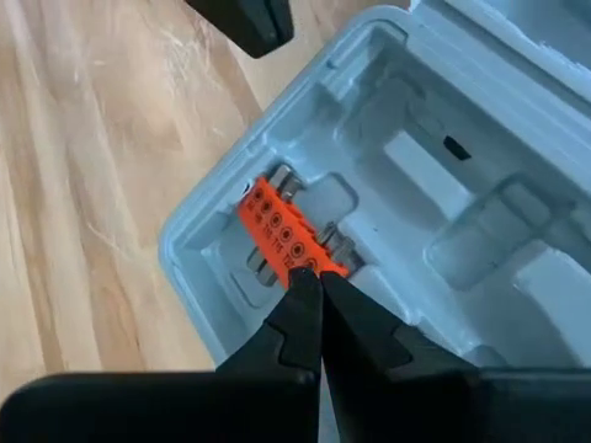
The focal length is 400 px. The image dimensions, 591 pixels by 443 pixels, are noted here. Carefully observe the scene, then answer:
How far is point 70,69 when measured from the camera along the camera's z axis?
0.796 feet

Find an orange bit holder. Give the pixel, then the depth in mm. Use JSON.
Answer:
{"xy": [282, 231], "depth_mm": 136}

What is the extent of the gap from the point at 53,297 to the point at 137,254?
6.8 cm

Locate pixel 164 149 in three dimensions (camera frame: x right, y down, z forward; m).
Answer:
(-0.065, -0.036, 0.196)

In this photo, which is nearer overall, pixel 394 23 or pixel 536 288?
pixel 536 288

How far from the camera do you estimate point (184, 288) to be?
0.153 metres

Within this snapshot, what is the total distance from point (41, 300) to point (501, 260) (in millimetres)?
234

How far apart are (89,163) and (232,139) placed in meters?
0.098

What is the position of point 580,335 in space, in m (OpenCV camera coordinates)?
(0.071, 0.028, 0.100)

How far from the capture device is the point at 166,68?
20.4 cm

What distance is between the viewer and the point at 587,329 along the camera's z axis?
10.0 cm

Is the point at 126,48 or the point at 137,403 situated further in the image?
the point at 126,48

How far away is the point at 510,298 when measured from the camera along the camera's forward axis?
11.5 cm

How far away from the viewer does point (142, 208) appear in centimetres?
19.8

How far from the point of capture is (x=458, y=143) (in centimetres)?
12.8

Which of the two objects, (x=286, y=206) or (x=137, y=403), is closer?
(x=137, y=403)

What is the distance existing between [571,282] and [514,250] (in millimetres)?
16

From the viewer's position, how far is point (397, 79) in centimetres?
14.2
